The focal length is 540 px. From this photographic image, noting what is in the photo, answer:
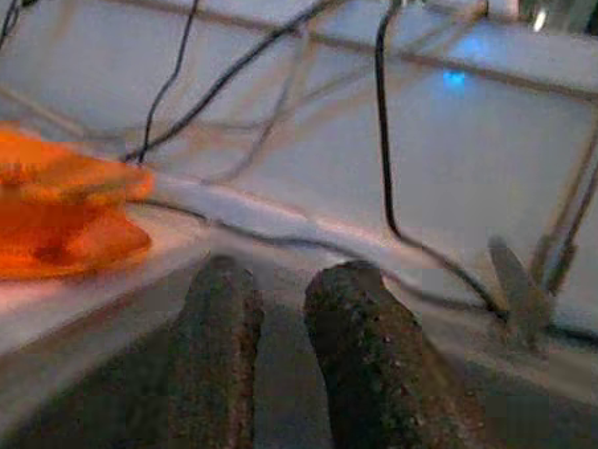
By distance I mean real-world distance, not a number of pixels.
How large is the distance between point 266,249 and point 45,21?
1.159 ft

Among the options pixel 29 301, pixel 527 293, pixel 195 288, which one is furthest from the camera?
pixel 527 293

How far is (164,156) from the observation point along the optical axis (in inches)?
21.74

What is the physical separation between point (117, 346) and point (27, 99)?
412mm

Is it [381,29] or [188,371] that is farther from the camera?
[381,29]

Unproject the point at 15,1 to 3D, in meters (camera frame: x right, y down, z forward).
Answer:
(-0.315, -0.247, 0.571)

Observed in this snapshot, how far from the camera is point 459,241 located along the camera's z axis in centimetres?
49.4

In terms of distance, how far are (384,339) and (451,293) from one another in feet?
1.423

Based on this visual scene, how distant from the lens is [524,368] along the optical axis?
1.360 feet

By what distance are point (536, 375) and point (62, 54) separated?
0.552 meters

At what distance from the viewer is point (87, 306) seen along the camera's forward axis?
12.86 inches

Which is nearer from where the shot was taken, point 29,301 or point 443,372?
point 443,372

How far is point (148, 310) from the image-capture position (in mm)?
344

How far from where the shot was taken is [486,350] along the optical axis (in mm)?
427

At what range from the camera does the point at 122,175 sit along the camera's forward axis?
1.411 feet

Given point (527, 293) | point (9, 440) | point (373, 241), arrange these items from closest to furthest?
1. point (9, 440)
2. point (527, 293)
3. point (373, 241)

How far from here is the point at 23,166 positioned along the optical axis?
43.6cm

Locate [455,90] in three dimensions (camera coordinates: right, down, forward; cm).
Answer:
(13.3, -11.4, 47.2)

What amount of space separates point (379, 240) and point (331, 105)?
0.438 feet

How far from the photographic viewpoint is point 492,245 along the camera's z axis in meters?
0.411

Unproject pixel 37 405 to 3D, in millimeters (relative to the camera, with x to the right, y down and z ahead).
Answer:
(-119, 83, 230)

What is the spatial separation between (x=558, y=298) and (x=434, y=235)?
12.1 cm

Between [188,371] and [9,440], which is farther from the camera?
[9,440]
